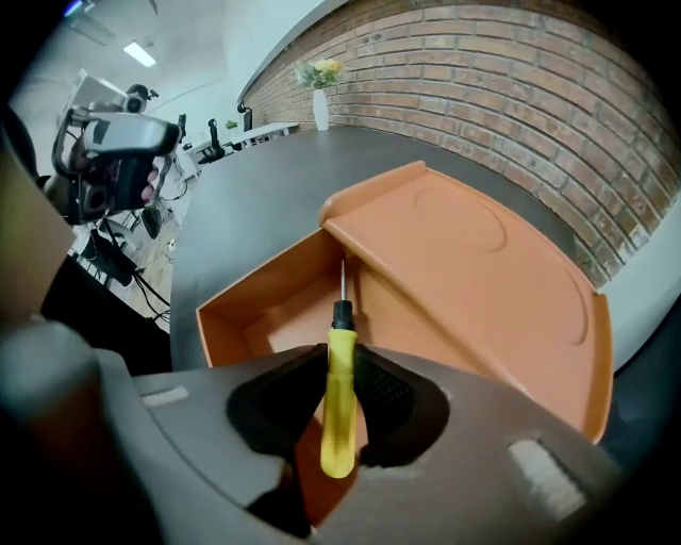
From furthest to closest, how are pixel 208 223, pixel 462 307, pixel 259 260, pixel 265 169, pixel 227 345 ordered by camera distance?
pixel 265 169 → pixel 208 223 → pixel 259 260 → pixel 227 345 → pixel 462 307

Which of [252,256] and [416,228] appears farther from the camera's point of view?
[252,256]

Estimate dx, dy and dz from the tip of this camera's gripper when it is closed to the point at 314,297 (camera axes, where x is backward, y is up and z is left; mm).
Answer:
(-45, 25, 19)

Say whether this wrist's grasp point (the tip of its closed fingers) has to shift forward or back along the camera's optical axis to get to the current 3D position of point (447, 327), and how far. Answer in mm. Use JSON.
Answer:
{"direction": "back", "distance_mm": 37}

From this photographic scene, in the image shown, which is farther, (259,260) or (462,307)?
(259,260)

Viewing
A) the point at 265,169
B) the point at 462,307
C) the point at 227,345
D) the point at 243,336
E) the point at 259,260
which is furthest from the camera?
the point at 265,169

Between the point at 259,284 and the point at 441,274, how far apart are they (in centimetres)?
12.4

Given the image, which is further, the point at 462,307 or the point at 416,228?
the point at 416,228

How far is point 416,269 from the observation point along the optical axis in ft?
0.290

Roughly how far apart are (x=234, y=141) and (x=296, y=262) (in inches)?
69.07

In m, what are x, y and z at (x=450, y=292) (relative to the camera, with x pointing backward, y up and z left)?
(-0.079, -0.013, -0.060)

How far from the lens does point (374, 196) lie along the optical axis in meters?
0.125

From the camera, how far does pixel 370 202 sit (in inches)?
4.83

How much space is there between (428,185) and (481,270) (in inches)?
3.78

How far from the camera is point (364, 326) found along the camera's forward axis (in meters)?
0.134

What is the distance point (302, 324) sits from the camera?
0.450ft

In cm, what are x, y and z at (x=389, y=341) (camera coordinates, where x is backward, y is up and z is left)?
(-12.5, -6.1, -4.0)

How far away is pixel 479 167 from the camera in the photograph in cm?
35.7

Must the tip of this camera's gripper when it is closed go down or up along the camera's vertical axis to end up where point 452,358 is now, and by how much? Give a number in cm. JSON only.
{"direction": "down", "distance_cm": 2.1}

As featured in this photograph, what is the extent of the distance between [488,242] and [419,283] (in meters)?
0.072

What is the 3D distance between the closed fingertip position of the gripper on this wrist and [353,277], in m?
0.071

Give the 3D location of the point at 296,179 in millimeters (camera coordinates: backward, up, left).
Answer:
(-321, 196, 100)

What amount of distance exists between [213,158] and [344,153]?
11.544 feet

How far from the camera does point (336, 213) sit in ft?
0.372

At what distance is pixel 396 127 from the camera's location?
538mm

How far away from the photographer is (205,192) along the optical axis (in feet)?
1.205

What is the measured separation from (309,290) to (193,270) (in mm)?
195
